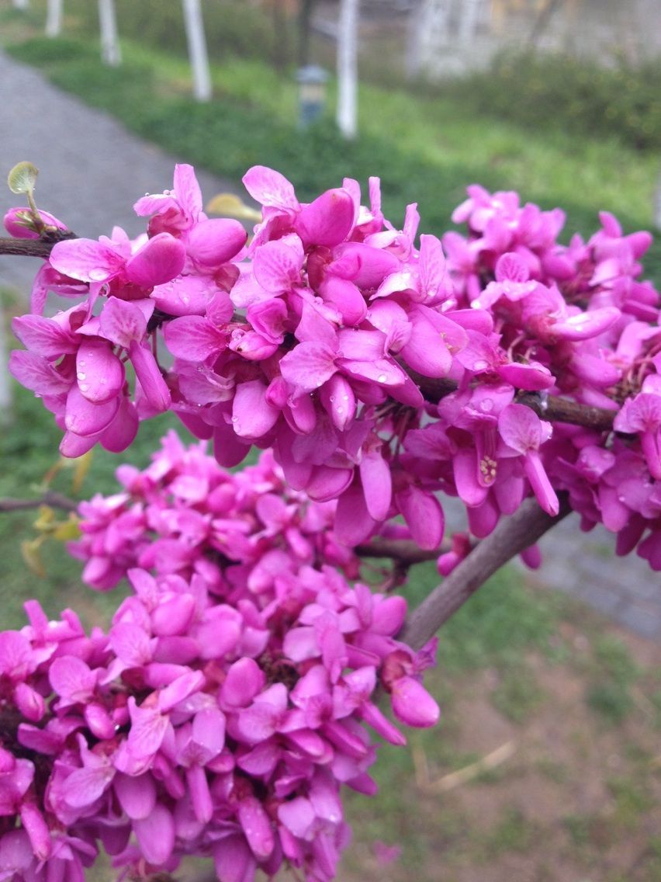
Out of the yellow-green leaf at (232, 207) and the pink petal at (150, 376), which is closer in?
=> pink petal
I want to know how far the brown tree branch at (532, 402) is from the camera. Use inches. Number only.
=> 9.9
